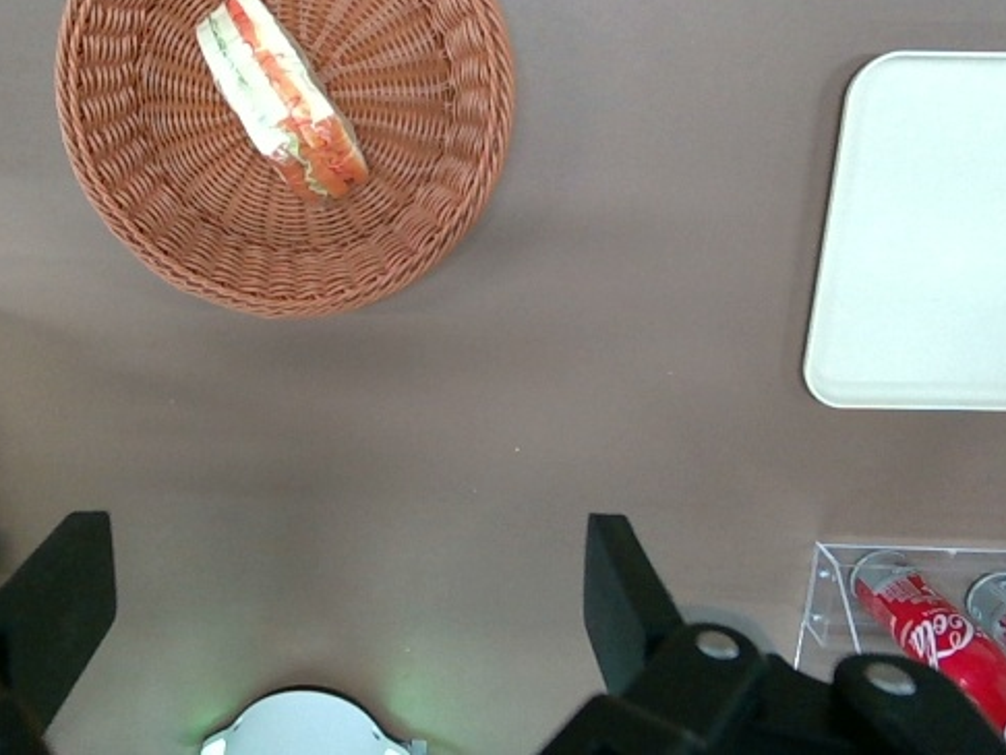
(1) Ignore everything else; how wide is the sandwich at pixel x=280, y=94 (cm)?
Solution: 5 cm
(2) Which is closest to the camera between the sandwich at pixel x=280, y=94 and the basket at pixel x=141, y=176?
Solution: the sandwich
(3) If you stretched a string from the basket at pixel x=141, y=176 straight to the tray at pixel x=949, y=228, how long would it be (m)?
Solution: 0.58 m
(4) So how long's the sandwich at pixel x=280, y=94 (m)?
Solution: 0.15 m
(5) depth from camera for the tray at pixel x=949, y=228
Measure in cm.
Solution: 58 cm
